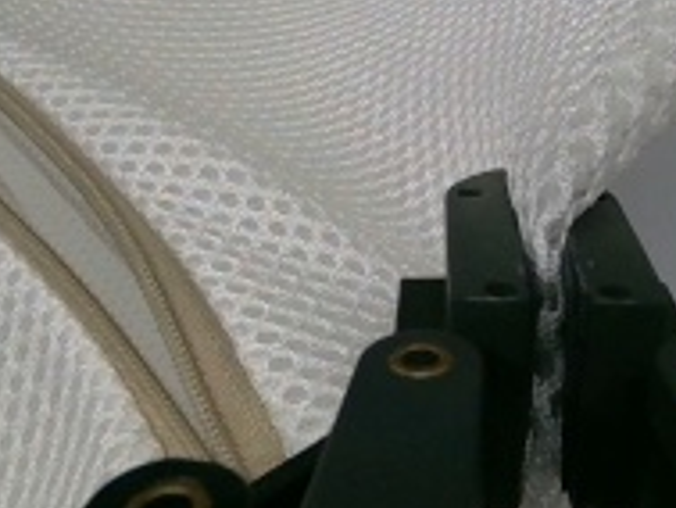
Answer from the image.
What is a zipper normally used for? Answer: It is used to open and close a gap between two edges of fabric.
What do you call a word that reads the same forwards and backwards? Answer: A palindrome
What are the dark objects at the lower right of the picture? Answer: They are parts of the robot's or hand-held gripper, including its jaws.
How far into the scene is the zipper at (37, 227), counting from the camera, in cm? Answer: approx. 15.6 centimeters
Determine the distance from the point at (152, 409) to the zipper at (37, 227). I need it in cm. Answer: approx. 5.4 centimeters
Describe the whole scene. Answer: A dark gripper is seen up close, pinching a fold of white mesh fabric between its two jaws. The mesh fills most of the view, and a partly open tan zipper curves through it. A patch of plain grey shows beyond the fabric.
